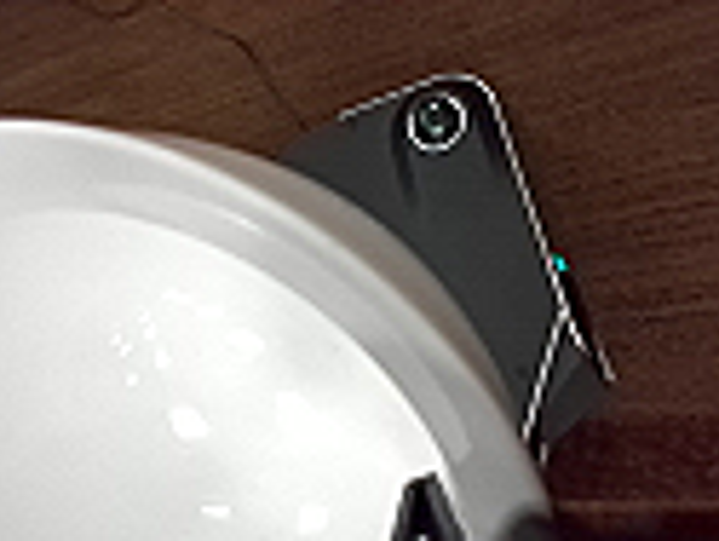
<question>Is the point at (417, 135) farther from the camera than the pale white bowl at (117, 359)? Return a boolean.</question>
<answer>True</answer>
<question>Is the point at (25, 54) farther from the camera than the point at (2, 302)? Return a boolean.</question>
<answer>True</answer>
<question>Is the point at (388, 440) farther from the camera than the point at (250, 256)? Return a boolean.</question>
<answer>True</answer>
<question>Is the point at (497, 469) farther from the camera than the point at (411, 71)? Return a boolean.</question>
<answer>False</answer>
